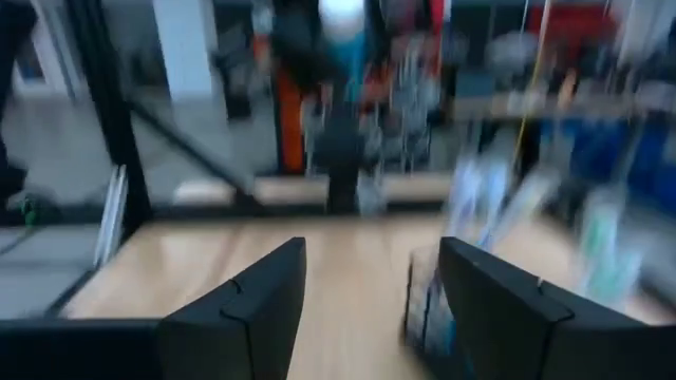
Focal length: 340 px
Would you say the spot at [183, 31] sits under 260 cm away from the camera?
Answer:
no
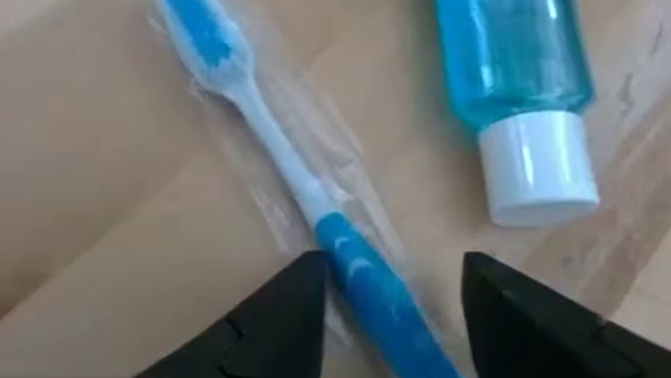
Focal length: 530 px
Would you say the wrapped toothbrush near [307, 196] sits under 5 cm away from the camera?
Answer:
no
